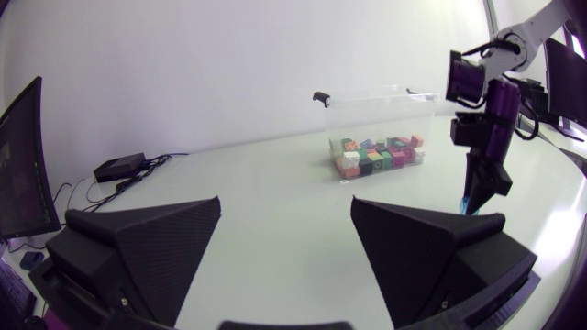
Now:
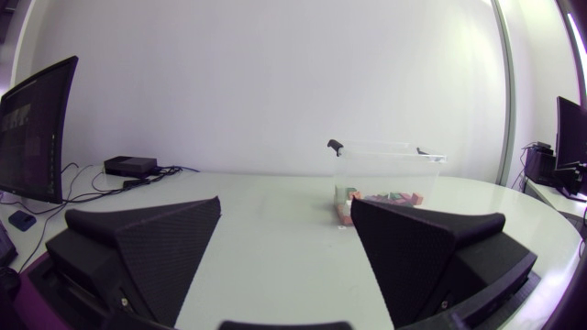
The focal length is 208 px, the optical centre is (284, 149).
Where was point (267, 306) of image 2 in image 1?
[283, 283]
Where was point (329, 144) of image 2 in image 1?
[315, 97]
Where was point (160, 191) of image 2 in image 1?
[153, 185]
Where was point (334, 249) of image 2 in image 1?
[340, 207]
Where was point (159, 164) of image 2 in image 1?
[147, 157]
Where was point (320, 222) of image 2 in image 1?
[320, 180]
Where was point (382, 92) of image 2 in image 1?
[361, 37]
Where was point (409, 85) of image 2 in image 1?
[387, 27]
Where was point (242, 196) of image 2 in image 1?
[236, 169]
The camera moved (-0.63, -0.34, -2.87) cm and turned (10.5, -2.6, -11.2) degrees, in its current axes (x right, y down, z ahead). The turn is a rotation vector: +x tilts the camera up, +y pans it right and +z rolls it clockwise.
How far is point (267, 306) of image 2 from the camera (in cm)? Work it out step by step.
Match in image 1: (283, 283)
Lens distortion: too large to triangulate
Depth by eye ≈ 22.4 cm
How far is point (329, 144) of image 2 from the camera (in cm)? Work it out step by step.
Match in image 1: (315, 97)
Lens distortion: small
Without the rotation = (315, 97) rotated by (-10.5, 2.6, 11.2) degrees = (329, 143)
Shift in y = 143 − 144 = -1 px, too small to triangulate
Depth by eye ≈ 51.2 cm
